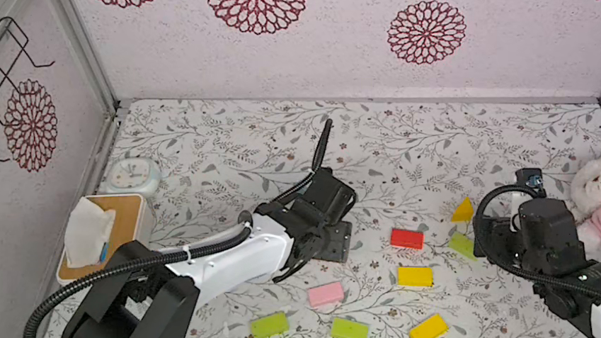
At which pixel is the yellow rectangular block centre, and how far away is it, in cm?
(406, 275), 96.5 cm
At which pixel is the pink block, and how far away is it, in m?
(325, 293), 0.929 m
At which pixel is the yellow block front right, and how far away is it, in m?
(431, 329), 0.893 m
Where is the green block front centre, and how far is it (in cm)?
(342, 329), 89.4 cm
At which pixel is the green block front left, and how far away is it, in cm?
(277, 323), 90.4 cm
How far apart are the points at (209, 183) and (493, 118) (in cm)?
65.3
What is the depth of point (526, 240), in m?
0.69
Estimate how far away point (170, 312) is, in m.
0.47
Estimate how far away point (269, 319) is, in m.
0.91
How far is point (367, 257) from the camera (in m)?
0.99
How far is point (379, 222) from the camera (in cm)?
103.1
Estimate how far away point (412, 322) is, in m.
0.90
